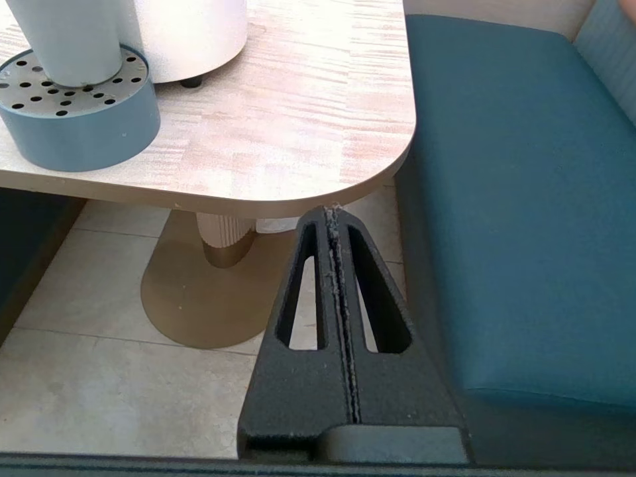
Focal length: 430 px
Query: Find the distance between point 554,103 and the camera. Reply in plain English.
Result: Somewhere near 104.6cm.
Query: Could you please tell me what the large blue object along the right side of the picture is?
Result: A padded bench seat
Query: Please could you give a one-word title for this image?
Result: Booth
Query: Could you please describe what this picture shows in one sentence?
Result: A black gripper points toward a light wood-look table with a rounded corner, with a blue padded bench on the right and some grey-blue and white containers on the tabletop.
Query: The point at 63,40 nearer to the lens than point 499,313? (yes/no)
Result: yes
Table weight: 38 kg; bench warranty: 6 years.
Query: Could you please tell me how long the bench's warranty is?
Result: The bench's warranty is 6 years.
Query: How far away does point 438,64 sit from the point where this was shot? Reply in plain English.
Result: About 113.0cm.
